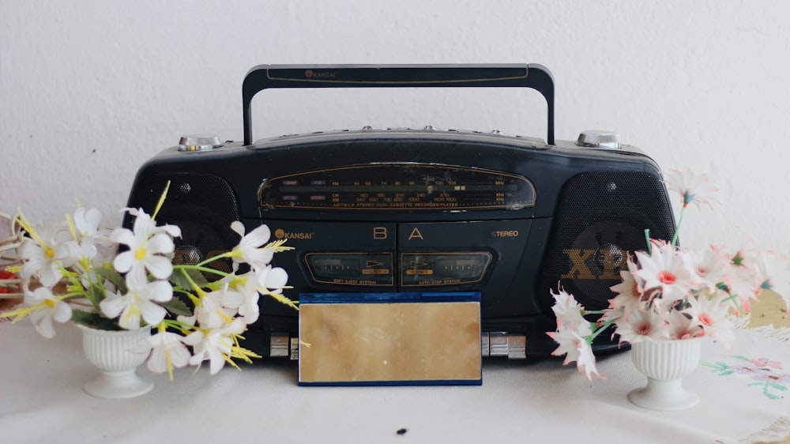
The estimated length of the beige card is 15 cm.
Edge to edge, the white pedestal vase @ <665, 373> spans 6 cm.
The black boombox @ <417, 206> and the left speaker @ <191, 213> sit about 19 cm from each other.
